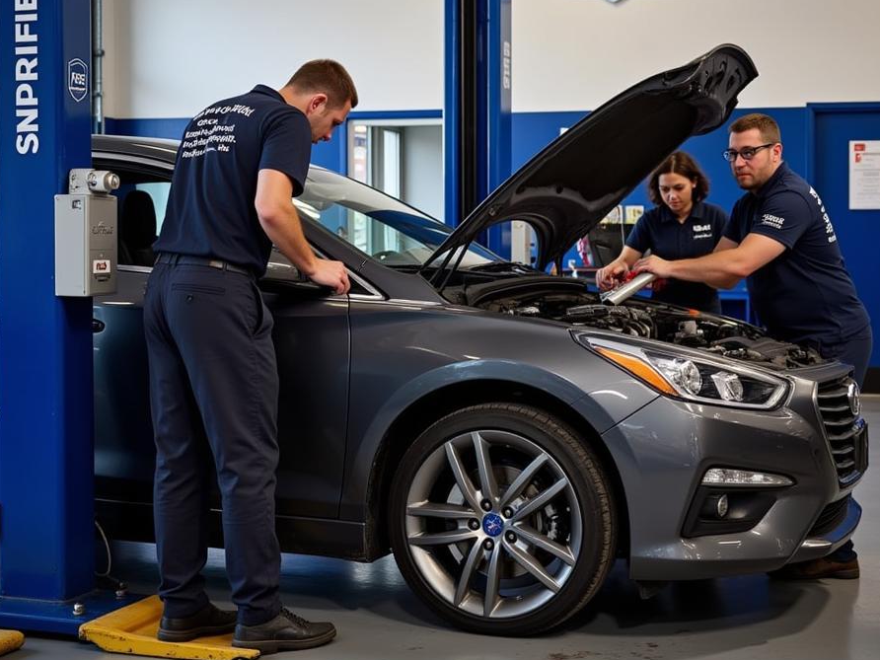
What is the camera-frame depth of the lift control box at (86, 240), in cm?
365.6
